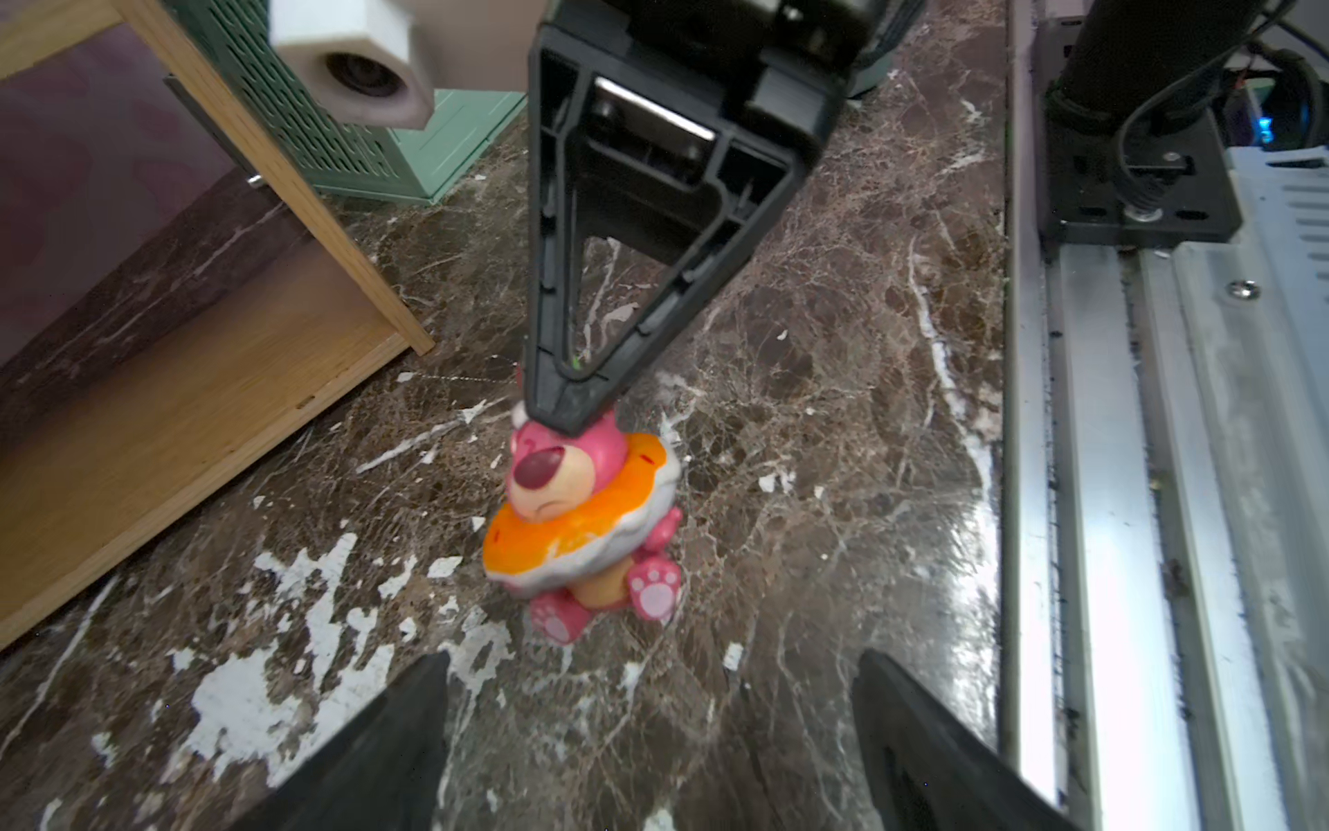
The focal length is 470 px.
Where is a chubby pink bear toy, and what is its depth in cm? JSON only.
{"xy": [583, 526], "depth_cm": 10.5}
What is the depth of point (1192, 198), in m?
0.215
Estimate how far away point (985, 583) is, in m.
0.163
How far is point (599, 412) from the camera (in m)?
0.116
